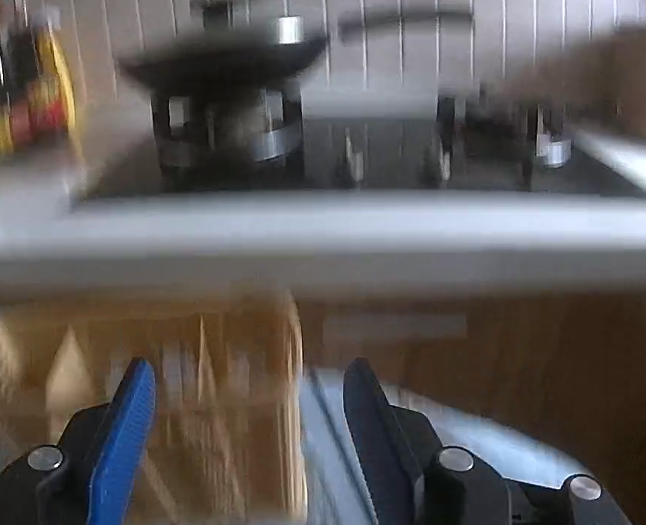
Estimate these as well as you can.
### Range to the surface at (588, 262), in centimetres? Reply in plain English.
From where the picture was taken, the surface at (588, 262) is about 40.0cm away.

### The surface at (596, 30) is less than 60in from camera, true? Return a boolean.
True

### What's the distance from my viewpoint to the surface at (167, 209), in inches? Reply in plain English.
From the viewpoint of this photo, the surface at (167, 209) is 17.4in away.

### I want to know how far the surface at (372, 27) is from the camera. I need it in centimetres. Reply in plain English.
The estimated depth of the surface at (372, 27) from the camera is 49.5cm.

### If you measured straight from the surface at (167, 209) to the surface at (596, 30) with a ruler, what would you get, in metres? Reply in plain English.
A straight line from the surface at (167, 209) to the surface at (596, 30) would be 0.963m long.

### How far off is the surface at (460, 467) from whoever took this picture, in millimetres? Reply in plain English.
In camera coordinates, the surface at (460, 467) has a depth of 75mm.

